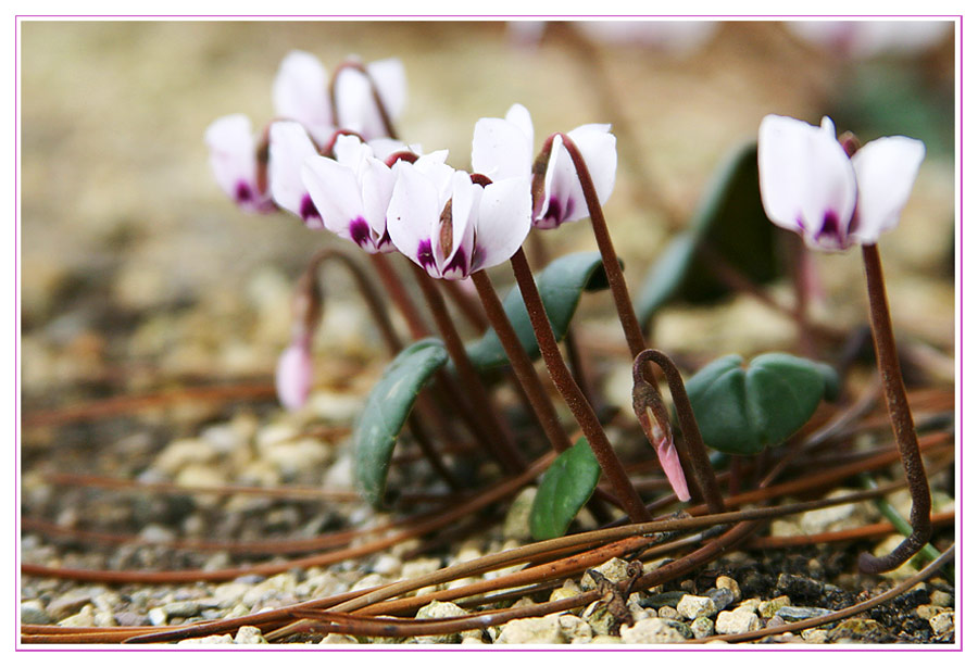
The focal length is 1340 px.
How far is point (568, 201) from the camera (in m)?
0.182
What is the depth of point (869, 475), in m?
0.222
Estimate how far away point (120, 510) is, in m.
0.246
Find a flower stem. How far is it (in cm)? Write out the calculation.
Pixel: (895, 419)
Edges: (873, 243), (908, 556)
Span in the image = √((908 − 873)² + (556 − 243)²) = 315 px
True span ≈ 4.3 cm
Distance = focal length × true span / span in the image = 1340 × 4.3 / 315 = 18.3 cm
